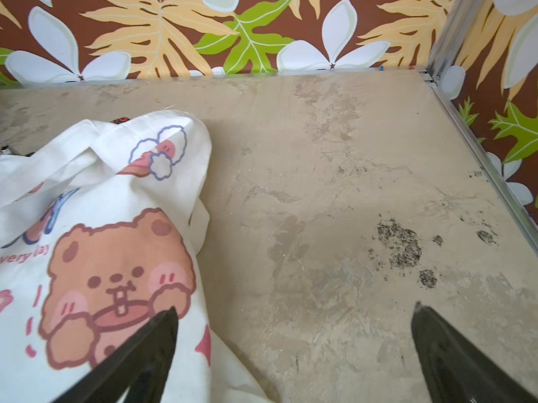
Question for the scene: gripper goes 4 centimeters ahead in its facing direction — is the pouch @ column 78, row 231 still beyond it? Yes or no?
yes
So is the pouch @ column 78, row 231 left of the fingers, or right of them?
left
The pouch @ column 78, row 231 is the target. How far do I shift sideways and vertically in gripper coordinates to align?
16.3 centimeters to the left, 2.4 centimeters down
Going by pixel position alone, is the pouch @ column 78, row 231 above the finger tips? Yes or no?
yes
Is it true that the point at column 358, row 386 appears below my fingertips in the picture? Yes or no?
yes
